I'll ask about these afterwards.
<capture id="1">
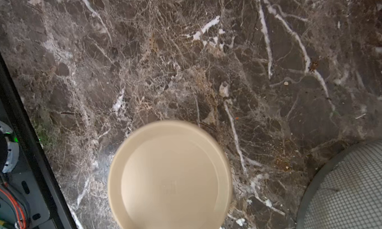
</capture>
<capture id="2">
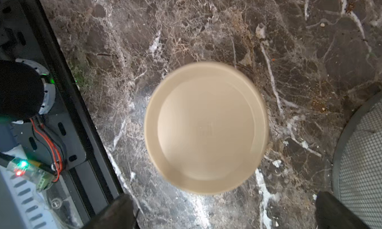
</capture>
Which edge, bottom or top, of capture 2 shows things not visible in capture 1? bottom
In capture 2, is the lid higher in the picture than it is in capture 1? yes
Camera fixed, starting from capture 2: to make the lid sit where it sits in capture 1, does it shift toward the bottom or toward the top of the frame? toward the bottom
